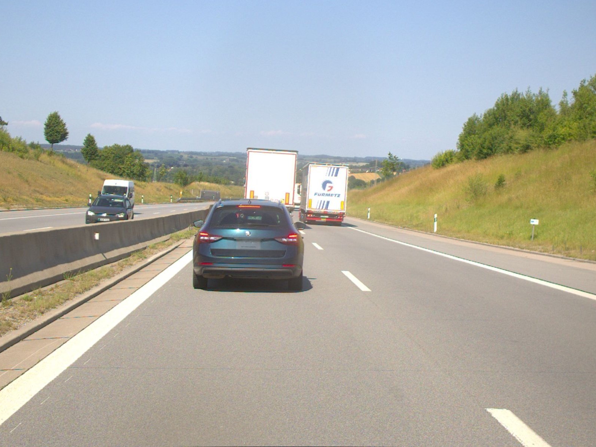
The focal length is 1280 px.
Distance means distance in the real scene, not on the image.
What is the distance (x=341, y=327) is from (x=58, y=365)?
4485 mm

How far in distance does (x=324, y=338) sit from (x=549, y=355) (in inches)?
101

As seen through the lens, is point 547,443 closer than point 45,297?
Yes

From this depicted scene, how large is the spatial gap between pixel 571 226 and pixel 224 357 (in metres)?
42.6

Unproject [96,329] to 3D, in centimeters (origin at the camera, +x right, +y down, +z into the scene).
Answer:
(-229, 120, 1447)

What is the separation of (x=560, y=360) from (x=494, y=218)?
59939mm

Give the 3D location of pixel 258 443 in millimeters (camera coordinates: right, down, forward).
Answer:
(-250, 1371, 8012)

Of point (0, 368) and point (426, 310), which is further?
point (426, 310)

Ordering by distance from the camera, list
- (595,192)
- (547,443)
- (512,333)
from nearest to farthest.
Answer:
(547,443), (512,333), (595,192)

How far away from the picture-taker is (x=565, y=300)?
790 inches

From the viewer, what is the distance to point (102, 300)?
18744mm

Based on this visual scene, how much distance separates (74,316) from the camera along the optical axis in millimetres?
16560

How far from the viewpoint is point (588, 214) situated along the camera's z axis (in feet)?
175

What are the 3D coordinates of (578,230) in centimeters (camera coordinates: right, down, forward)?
(1091, 26, 4982)

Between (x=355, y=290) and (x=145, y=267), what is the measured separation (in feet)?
21.4

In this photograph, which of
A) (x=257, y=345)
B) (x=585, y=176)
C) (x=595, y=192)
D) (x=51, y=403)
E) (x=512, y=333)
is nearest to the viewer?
(x=51, y=403)

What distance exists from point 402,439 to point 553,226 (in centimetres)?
4787

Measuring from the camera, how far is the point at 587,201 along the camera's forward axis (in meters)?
57.5

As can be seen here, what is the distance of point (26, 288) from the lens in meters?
17.6

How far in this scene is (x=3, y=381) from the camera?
10.6 metres

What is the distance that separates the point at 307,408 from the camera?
9.41 metres

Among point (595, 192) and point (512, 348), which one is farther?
point (595, 192)

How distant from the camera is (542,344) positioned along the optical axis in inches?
542
